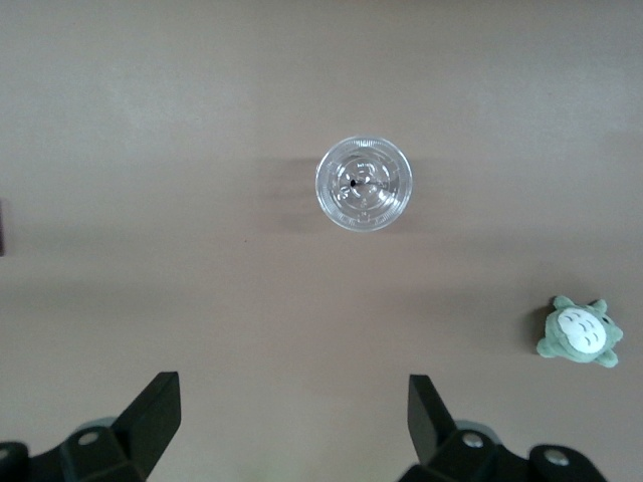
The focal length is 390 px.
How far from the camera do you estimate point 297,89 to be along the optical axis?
0.514m

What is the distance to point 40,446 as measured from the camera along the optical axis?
64.1 centimetres

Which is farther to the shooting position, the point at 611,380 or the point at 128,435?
the point at 611,380

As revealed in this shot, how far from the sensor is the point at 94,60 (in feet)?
1.671

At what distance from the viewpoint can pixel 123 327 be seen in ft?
1.943

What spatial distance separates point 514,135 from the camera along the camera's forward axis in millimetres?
522

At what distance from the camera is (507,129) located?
520mm

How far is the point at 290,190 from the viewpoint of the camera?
0.543 metres

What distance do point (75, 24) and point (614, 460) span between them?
1.030m

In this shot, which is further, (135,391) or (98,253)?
(135,391)

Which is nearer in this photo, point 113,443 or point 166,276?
point 113,443

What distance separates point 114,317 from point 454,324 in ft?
1.695

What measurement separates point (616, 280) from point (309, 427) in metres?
0.516

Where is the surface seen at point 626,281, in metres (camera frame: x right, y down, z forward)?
(0.443, 0.057, 0.564)

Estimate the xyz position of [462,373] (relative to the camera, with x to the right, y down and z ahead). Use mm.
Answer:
(215, 202, 600)

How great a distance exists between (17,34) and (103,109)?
0.450 ft

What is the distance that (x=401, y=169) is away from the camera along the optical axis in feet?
1.308

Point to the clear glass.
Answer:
[364,183]
